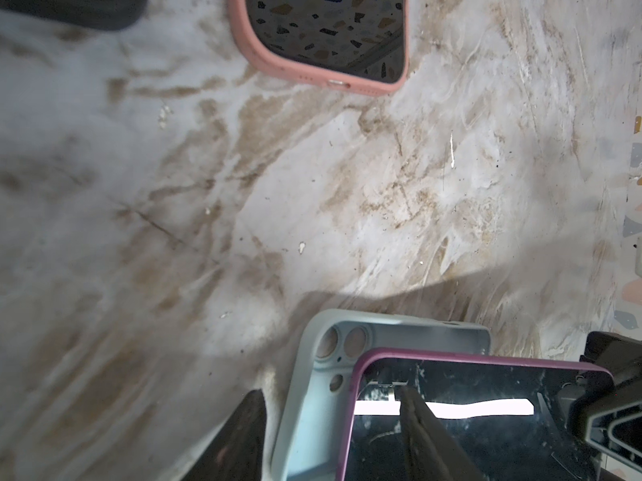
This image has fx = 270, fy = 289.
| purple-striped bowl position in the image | Not in frame |
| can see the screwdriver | False |
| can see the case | True |
